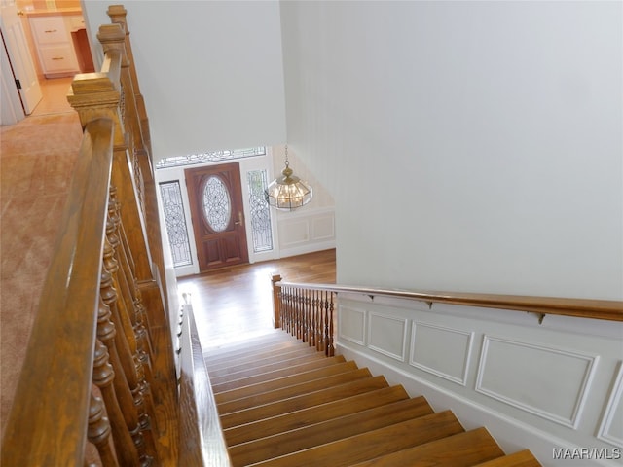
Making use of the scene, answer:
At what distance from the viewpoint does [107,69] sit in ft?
6.36

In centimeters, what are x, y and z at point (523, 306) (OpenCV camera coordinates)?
(95, 33, 207)

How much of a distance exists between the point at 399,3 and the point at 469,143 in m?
0.99

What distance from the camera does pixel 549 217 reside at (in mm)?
1956

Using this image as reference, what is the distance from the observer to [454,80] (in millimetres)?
2338

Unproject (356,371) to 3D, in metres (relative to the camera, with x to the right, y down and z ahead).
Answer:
(0.40, 1.21, 4.07)

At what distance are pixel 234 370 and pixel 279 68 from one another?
326cm

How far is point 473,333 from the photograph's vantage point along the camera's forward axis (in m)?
2.67

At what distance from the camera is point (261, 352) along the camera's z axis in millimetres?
5723

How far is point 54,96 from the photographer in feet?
14.5

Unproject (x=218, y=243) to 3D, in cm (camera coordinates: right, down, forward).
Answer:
(-176, 19, 879)

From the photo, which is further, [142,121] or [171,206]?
[171,206]

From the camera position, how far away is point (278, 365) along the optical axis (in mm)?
4863

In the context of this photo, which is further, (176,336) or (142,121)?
(142,121)

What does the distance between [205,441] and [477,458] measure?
67.7 inches

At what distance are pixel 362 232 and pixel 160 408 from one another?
248 centimetres

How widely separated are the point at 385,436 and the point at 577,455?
3.22 ft

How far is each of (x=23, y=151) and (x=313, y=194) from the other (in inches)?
250

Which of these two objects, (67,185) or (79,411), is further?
(67,185)

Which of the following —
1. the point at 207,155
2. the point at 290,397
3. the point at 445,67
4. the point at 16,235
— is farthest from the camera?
the point at 207,155

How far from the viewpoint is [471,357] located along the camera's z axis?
2.72 m

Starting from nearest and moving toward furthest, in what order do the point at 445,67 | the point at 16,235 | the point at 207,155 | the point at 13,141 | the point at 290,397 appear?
the point at 16,235 < the point at 445,67 < the point at 13,141 < the point at 290,397 < the point at 207,155

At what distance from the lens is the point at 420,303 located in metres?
3.17
